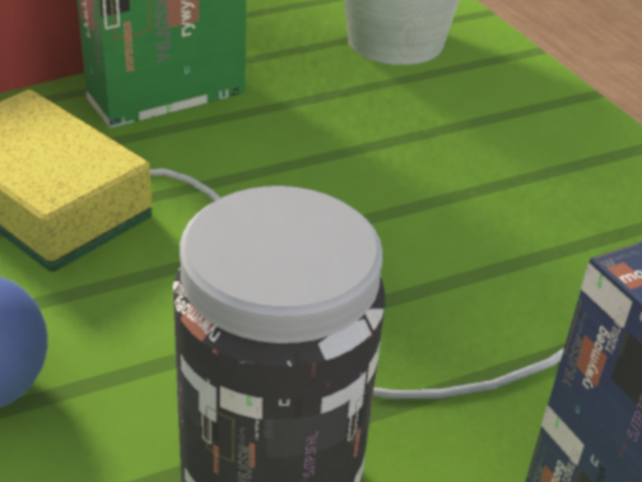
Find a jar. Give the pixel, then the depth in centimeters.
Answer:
[275, 365], 30.9 centimeters

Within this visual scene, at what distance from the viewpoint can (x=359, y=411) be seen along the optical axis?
344 millimetres

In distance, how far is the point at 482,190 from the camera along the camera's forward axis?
56.4cm

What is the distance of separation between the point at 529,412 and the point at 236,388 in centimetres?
16.9

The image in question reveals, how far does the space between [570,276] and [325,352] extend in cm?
23.3

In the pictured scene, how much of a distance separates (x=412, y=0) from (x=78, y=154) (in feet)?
0.785

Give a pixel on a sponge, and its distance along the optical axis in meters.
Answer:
[42,177], 0.492 meters

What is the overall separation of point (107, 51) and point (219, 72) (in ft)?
0.249

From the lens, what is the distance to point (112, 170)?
500 millimetres

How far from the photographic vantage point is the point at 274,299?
0.303 m

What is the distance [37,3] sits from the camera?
59.5 cm

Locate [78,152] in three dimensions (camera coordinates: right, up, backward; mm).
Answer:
(-123, 45, -510)

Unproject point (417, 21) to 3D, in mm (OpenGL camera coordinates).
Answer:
(59, 137, -644)

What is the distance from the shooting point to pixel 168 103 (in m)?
0.604

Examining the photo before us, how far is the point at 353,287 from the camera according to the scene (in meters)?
0.309

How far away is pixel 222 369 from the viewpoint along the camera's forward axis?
31.6 centimetres
